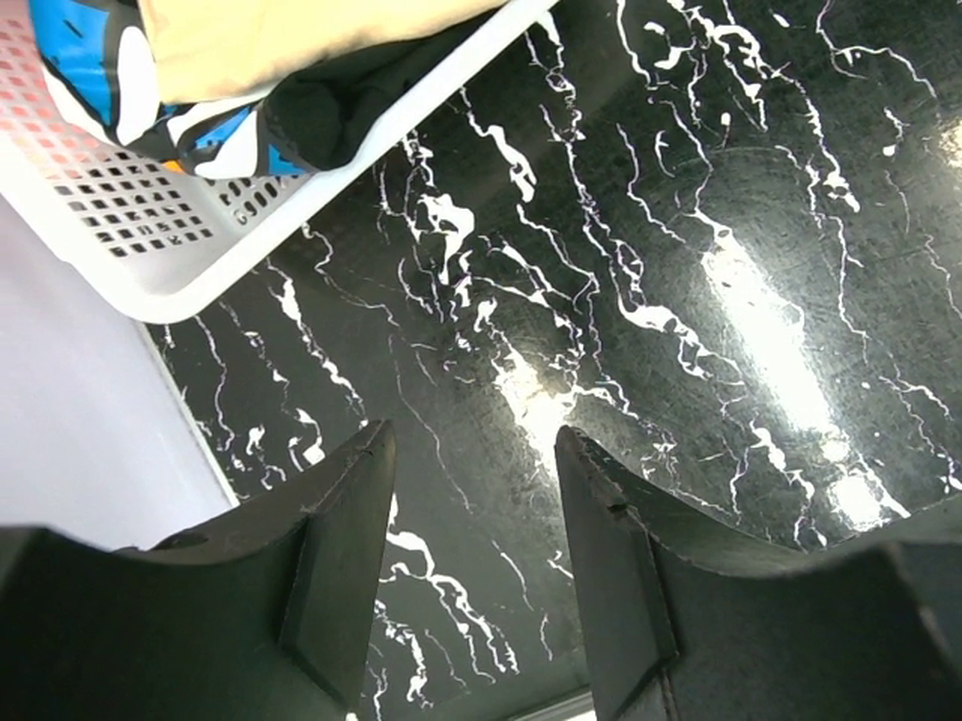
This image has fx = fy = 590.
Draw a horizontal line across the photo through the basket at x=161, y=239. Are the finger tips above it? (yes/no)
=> No.
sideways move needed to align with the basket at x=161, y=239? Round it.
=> 7 inches left.
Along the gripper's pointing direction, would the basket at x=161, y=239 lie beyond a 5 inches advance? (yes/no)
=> Yes.
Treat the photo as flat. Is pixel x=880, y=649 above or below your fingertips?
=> Below.
